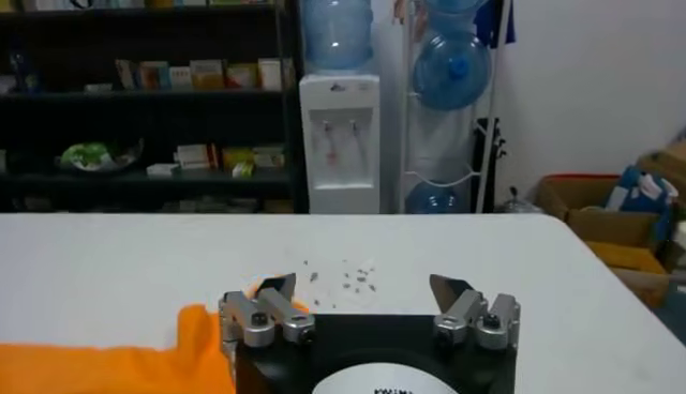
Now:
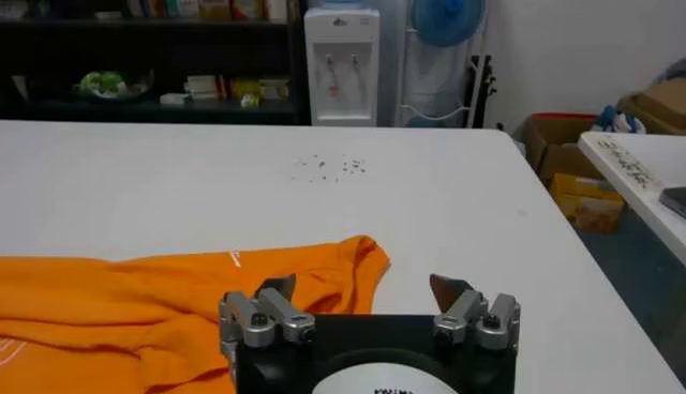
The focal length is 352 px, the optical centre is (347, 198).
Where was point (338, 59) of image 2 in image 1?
[336, 125]
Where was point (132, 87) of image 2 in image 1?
[118, 158]
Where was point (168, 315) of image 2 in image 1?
out of view
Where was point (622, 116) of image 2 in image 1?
[648, 177]
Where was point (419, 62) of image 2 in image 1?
[422, 126]
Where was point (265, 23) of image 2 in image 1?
[258, 90]
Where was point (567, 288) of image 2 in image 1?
out of view
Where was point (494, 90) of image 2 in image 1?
[504, 152]
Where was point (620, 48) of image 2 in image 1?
[632, 107]
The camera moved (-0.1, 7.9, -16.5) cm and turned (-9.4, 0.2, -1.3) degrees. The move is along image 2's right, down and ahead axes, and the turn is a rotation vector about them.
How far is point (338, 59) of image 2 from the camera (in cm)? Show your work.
Match in image 1: (336, 125)
Lens distortion: small
Corrected for the turn = (336, 125) rotated by (9.4, -0.2, 1.3) degrees = (337, 62)
Shift in y = 62 - 59 = 3 px, too small to triangulate
Depth by eye ~ 145.1 cm
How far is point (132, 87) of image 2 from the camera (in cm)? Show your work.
Match in image 1: (118, 158)
Lens distortion: small
Corrected for the turn = (118, 158) rotated by (9.4, -0.2, 1.3) degrees = (110, 92)
Shift in x = 110 - 132 = -22 px
Pixels from centre = 110 - 347 = -237 px
Depth = (focal length * move right - pixels from centre * move ahead) / shift = (352 * (-0.1) - (-237) * (-16.5)) / (-22) = (-35.2 - 3910.5) / (-22) = -3945.7 / (-22) = 179.3 cm
